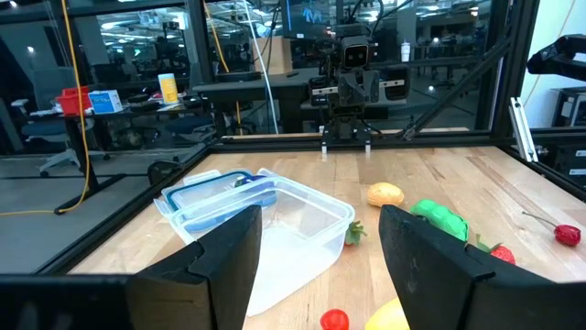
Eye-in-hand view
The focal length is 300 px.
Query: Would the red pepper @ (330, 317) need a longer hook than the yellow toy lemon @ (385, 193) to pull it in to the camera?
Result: No
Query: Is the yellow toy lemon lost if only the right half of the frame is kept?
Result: No
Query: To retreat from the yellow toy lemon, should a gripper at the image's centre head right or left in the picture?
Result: Left
